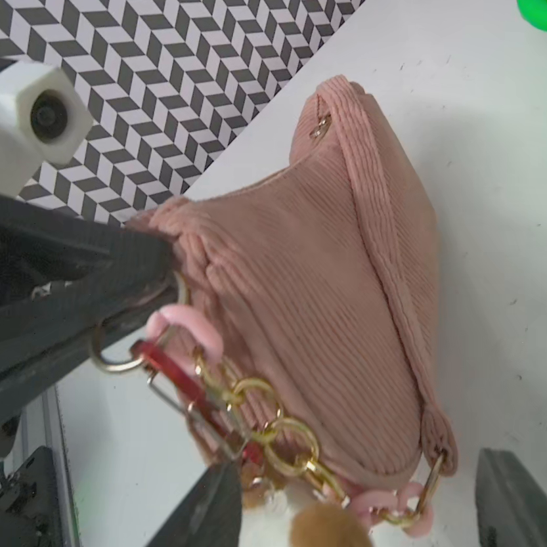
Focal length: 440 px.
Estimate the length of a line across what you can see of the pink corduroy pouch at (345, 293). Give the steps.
True span ≈ 14.5 cm
Edges: (263, 179), (456, 449)
Span in pixels = √((456 - 263)² + (449 - 179)²) = 332 px
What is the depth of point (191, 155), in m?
0.635
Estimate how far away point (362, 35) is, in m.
0.605
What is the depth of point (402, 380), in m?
0.197
